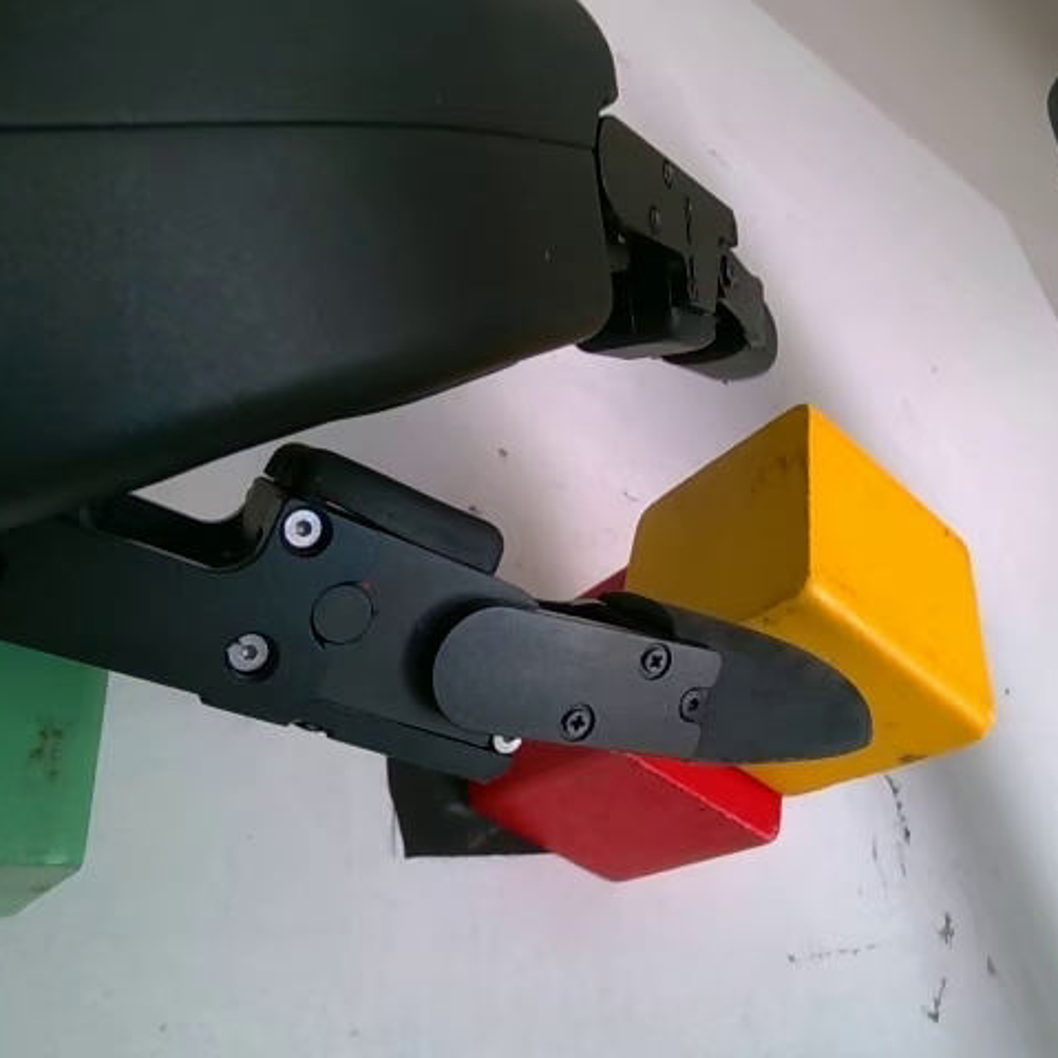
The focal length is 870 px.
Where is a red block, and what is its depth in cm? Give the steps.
Pixel: (623, 816)
Opposite edges: (472, 797), (774, 837)
Size in the image = √((774 − 472)² + (837 − 797)²) = 305 px
True size ≈ 5.8 cm
Distance = focal length × true size / size in the image = 870 × 5.8 / 305 = 16.5 cm
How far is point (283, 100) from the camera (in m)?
0.057
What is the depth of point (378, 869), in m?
0.157
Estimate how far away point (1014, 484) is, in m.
0.436
